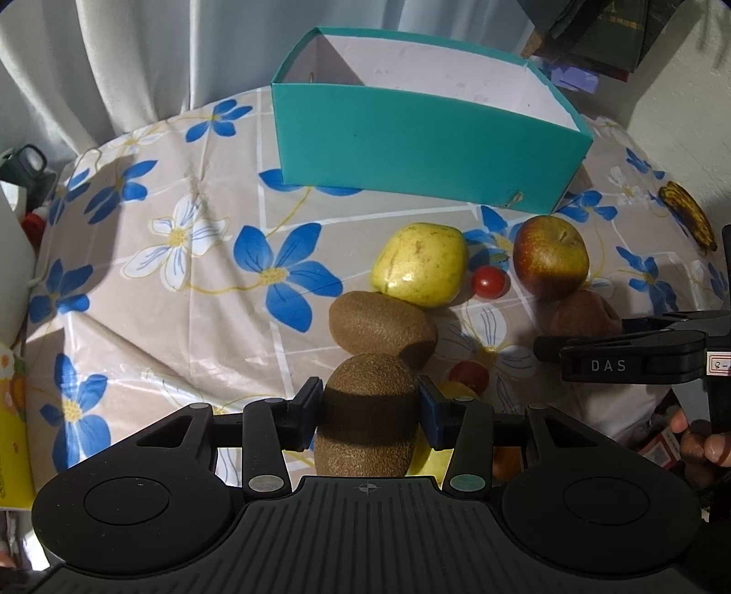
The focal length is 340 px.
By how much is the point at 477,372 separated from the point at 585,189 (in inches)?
12.69

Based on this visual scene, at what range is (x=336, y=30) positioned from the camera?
1.063 feet

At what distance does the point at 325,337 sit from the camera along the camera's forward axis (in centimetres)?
23.9

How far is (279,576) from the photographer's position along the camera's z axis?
0.121 feet

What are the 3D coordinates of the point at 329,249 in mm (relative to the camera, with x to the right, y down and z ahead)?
(-30, -43, 278)

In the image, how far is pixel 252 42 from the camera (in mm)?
358

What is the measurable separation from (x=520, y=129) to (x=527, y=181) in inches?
2.49

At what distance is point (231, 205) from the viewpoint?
0.975 ft

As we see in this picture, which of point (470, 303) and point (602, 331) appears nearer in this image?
point (602, 331)

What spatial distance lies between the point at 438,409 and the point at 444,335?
14.5 cm

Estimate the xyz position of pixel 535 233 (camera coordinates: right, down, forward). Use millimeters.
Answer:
(131, -52, 236)

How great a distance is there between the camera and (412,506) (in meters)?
0.055

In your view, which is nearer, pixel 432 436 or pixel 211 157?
pixel 432 436

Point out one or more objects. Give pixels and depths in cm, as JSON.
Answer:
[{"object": "teal box", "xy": [411, 151], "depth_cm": 27.0}]

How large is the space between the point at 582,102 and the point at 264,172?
66.7 cm

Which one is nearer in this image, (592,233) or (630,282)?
(630,282)

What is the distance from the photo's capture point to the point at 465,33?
47.5 centimetres

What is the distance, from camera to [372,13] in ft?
1.309
